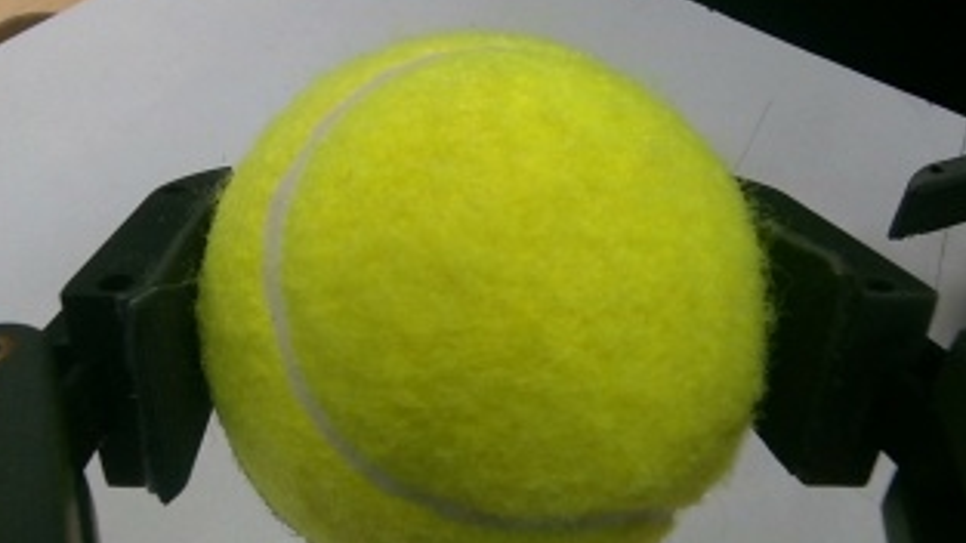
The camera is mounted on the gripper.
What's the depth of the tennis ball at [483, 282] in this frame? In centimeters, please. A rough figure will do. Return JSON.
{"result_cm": 5}
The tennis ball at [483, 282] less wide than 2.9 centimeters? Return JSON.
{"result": false}
